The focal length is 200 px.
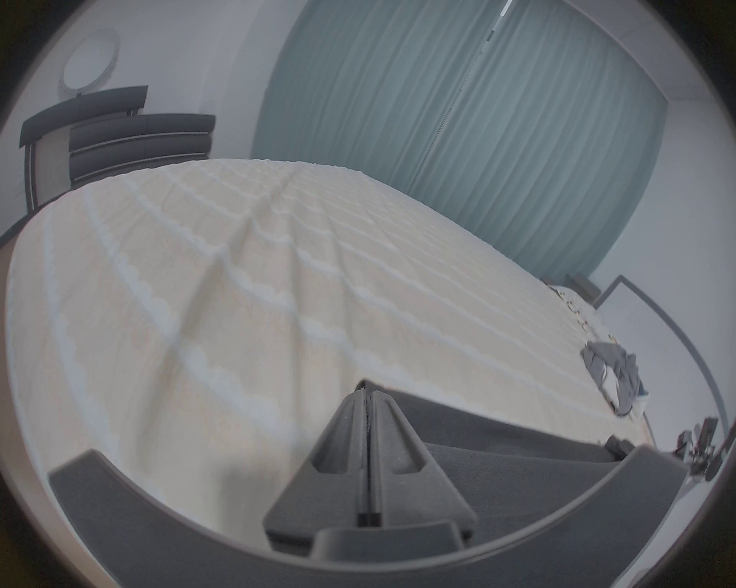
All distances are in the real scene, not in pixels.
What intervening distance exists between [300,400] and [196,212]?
0.873ft

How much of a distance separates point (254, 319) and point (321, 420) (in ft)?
0.278

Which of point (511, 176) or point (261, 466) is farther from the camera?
point (511, 176)

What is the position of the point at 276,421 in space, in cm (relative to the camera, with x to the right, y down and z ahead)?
(-5.1, 7.1, 9.4)

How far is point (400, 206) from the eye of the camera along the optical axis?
0.692 meters

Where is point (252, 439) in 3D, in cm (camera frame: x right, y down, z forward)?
(-6.0, 7.6, 8.1)

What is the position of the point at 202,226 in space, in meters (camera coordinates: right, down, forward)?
(-0.192, -0.081, 0.184)

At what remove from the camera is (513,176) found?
1.083 metres

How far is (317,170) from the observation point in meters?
0.663

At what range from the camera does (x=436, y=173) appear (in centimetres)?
125.8

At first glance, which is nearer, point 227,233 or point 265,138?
point 227,233

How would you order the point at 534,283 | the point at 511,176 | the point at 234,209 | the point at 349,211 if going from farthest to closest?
1. the point at 511,176
2. the point at 534,283
3. the point at 349,211
4. the point at 234,209

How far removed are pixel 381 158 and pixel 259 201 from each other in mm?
1404

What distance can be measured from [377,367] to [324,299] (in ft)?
0.253

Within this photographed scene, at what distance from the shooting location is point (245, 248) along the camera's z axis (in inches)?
7.25

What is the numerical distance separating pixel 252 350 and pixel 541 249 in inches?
74.58

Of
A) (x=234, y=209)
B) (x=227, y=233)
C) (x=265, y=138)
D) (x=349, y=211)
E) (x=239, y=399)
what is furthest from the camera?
(x=265, y=138)

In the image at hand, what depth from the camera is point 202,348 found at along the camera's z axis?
0.101 meters

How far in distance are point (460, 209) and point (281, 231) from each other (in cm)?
146.5

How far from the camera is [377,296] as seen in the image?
0.217 metres

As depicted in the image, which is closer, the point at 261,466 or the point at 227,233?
the point at 261,466

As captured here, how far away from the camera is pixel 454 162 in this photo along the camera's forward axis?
3.869ft

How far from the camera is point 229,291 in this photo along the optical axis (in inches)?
5.55
